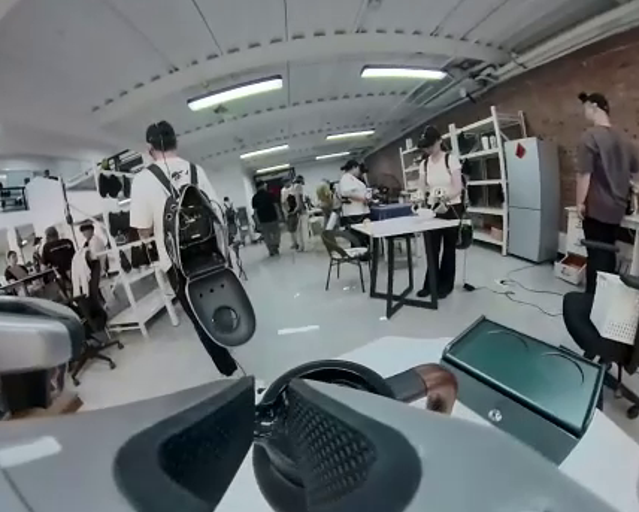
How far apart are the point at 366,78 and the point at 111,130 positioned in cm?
401.5

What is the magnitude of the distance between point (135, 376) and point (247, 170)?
4.443m

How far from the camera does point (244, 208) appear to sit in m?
4.462

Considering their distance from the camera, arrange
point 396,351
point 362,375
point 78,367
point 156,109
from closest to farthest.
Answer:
point 362,375
point 396,351
point 78,367
point 156,109

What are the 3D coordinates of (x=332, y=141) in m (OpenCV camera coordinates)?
(0.374, -2.770, 5.232)

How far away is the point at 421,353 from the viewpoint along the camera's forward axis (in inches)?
17.78

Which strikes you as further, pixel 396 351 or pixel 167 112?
pixel 167 112

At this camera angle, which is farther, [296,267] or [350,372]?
[296,267]

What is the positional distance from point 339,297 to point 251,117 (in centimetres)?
364.7

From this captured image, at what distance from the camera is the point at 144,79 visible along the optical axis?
1725 millimetres

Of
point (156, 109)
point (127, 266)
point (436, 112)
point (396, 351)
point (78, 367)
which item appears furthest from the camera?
point (436, 112)

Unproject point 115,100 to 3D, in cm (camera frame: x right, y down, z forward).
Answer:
(-241.7, -204.5, 179.2)

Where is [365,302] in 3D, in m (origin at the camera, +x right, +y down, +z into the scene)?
(0.457, 0.452, 2.225)

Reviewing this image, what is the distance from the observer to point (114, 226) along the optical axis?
5.612 ft

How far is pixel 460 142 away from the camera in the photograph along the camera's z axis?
338.7cm

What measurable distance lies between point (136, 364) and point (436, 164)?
10.307 feet

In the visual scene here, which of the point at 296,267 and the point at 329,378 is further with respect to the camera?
the point at 296,267

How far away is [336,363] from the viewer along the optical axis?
0.177 metres

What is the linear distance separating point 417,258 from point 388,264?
5.417 ft

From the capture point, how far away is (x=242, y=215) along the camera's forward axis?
14.726ft

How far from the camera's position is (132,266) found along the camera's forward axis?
2.067m

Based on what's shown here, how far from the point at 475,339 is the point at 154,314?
3.134 metres

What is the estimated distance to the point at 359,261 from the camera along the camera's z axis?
2.440m
